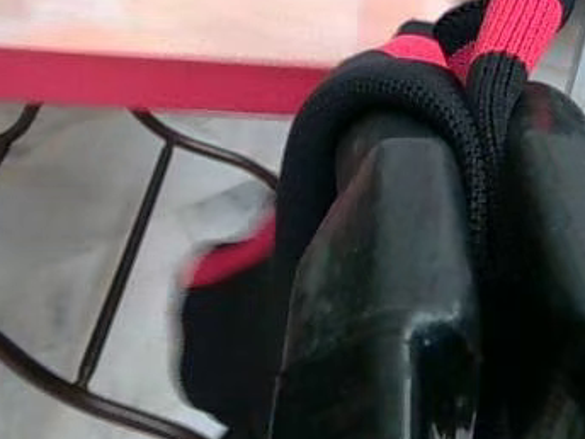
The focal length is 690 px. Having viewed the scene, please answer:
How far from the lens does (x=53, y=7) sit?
0.224 metres

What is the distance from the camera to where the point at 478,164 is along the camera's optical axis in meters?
0.074

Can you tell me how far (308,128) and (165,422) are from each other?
2.565 feet

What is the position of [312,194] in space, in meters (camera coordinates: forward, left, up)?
(0.089, -0.003, 0.003)

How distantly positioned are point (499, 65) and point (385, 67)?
0.046ft

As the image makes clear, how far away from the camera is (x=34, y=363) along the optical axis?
0.822 metres

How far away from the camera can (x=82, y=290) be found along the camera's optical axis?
97.6 cm

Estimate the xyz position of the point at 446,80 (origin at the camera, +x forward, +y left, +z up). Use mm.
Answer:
(79, -18, 17)

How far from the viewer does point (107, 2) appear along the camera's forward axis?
8.87 inches

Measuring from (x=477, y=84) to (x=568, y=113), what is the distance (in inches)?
0.44

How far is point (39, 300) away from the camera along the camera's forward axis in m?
0.973

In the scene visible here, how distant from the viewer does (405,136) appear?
0.075 m

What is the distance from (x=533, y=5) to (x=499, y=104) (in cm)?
1.8

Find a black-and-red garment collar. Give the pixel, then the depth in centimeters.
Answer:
(502, 29), 8.2 centimeters

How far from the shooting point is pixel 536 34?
0.082 metres
